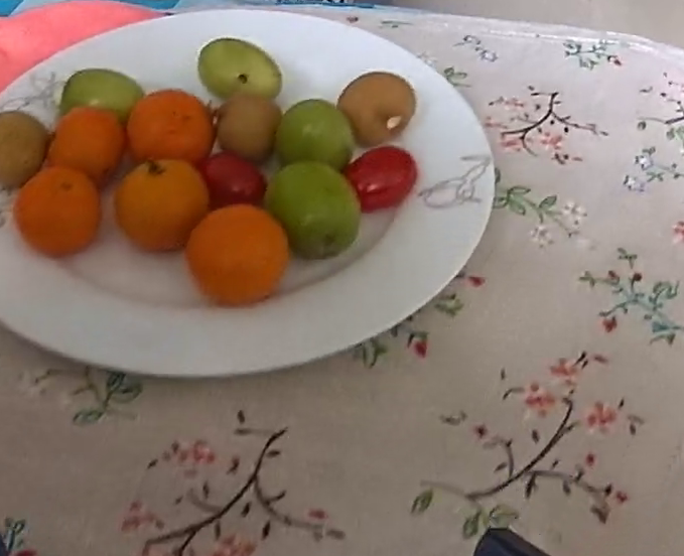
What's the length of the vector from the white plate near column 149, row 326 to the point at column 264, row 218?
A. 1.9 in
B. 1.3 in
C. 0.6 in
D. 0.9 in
A. 1.9 in
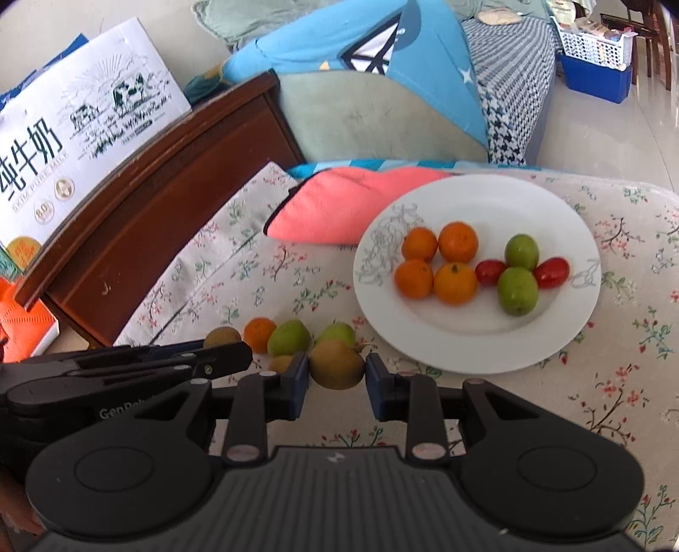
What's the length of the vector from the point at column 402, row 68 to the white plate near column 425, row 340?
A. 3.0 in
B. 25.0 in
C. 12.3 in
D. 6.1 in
C. 12.3 in
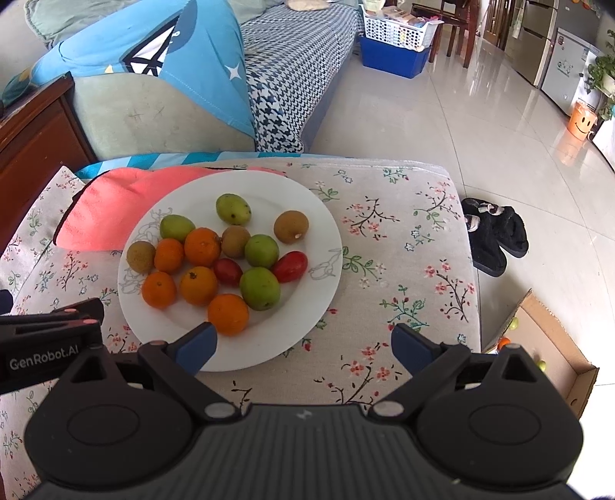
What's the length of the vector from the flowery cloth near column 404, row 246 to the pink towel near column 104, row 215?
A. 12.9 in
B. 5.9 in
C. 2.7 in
A. 12.9 in
